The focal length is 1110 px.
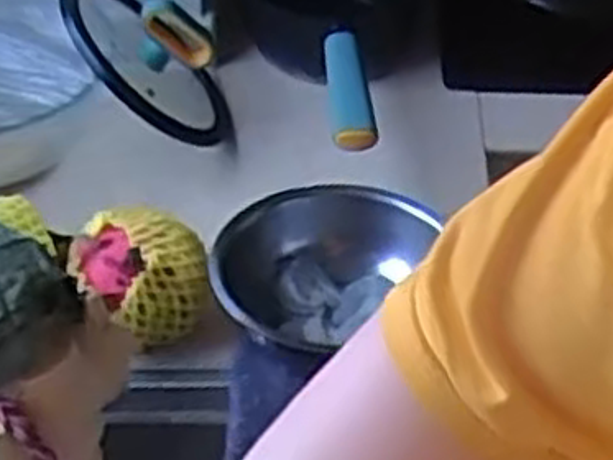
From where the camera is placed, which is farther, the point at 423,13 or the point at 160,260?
the point at 423,13

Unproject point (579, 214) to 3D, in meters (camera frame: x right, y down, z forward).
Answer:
(0.090, -0.005, 0.363)

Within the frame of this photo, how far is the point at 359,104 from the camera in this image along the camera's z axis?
0.927 meters

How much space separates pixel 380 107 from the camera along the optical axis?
3.390ft

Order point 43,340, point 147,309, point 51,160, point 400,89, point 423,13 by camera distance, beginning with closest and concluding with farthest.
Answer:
point 43,340, point 147,309, point 51,160, point 400,89, point 423,13

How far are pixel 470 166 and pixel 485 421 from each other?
0.698 m

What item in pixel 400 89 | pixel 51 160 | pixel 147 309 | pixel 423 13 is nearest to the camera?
pixel 147 309

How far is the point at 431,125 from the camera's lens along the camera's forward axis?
106.6cm

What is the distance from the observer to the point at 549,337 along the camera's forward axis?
1.261 feet

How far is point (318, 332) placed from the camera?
2.759ft

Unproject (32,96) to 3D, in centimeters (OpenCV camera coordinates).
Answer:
(-20.9, -10.5, 90.2)

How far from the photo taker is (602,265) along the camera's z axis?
35.8 cm

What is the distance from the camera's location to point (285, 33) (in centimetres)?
108.7

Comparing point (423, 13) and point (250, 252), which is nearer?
point (250, 252)

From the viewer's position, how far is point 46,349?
1.913ft

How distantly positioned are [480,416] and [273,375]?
425 millimetres

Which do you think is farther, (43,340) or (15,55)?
(15,55)

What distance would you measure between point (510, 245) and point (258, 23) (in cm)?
73.6

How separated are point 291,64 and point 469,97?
176mm

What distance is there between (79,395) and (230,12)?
0.548 meters

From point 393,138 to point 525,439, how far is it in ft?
2.169

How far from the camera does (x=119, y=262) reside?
0.802m

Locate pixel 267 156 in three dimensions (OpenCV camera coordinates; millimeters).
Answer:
(-34, -65, 1006)
